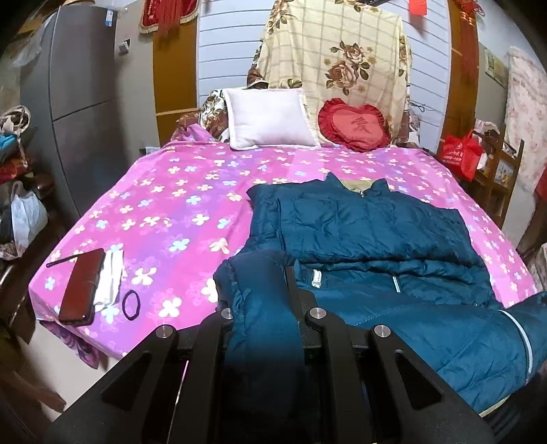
depth from camera for the white cloth at <111, 277>
In metres, please. Answer: about 0.283m
camera to pixel <139, 156> distance pls
In metres, please. Answer: about 1.410m
Compare pixel <108, 145> with pixel <197, 147>: which one is closer to the camera? Answer: pixel <197, 147>
Please compute the straight-line distance between pixel <197, 147> and the white cloth at <111, 277>. In metres, please. Answer: about 0.732m
From this vantage point, how far off is pixel <451, 200> in metres? Answer: about 0.595m
Is pixel <387, 72> at a shallower depth than pixel <229, 70>? Answer: yes
How far is pixel <229, 70> from pixel <387, 72> in metres? Answer: about 0.974m
